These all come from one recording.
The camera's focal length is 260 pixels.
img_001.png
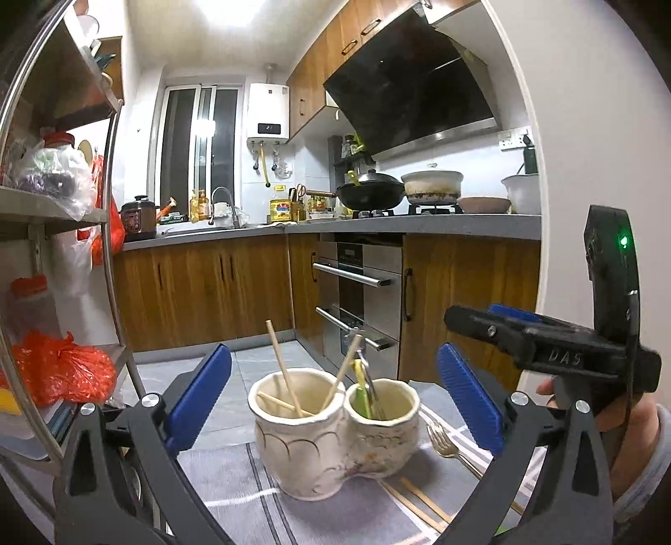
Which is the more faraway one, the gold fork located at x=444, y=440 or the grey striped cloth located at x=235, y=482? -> The gold fork.
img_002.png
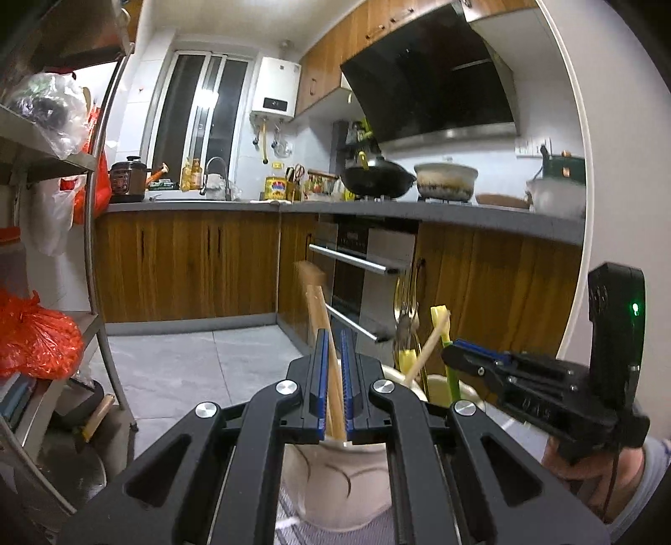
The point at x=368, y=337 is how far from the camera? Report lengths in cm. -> 75.0 cm.
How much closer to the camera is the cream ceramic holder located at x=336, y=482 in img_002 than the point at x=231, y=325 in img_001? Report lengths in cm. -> 142.8 cm.
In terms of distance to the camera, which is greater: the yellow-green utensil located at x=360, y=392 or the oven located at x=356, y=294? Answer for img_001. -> The oven.
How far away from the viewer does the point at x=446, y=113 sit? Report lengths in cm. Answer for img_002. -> 93.1 cm.
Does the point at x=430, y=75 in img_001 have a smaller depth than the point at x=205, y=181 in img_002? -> Yes.
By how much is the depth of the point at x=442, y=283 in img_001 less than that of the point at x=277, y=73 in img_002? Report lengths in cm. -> 98.1 cm.
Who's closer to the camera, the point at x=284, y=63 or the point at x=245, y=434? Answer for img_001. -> The point at x=245, y=434.
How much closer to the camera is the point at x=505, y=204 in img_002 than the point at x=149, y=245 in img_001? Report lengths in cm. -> 69.4 cm.
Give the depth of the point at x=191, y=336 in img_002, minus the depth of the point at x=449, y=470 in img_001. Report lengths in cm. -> 113.5 cm.
